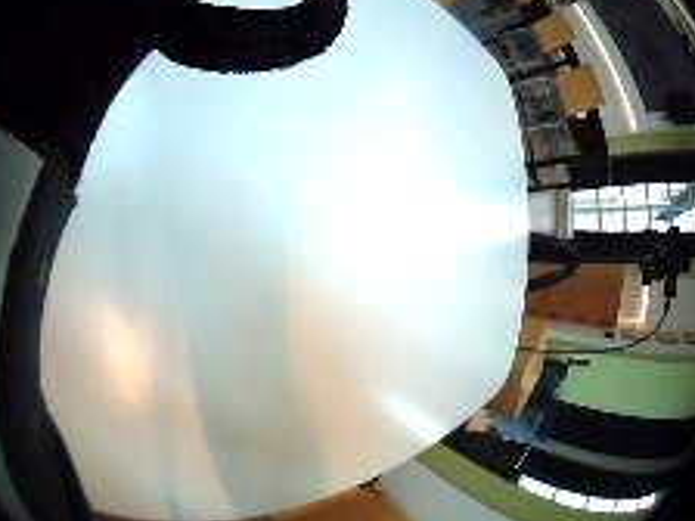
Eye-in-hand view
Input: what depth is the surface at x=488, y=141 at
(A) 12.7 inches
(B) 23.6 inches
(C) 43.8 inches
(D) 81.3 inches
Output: (A)
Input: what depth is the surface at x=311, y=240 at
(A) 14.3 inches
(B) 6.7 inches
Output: (B)
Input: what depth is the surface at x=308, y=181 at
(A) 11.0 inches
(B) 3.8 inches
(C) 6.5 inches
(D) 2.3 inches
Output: (C)
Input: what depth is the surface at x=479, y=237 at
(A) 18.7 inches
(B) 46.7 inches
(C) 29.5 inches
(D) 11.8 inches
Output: (D)
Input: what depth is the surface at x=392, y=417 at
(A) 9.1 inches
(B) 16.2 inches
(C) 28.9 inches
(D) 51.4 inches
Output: (A)
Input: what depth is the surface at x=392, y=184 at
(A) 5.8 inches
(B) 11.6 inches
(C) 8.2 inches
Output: (C)
